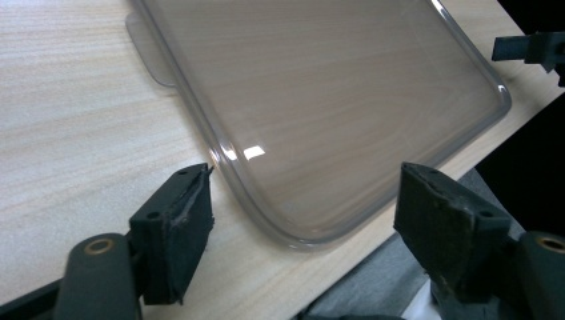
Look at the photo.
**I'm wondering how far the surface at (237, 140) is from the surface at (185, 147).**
0.025 m

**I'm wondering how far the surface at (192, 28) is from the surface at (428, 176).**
0.140 m

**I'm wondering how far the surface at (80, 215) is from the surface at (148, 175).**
0.026 m

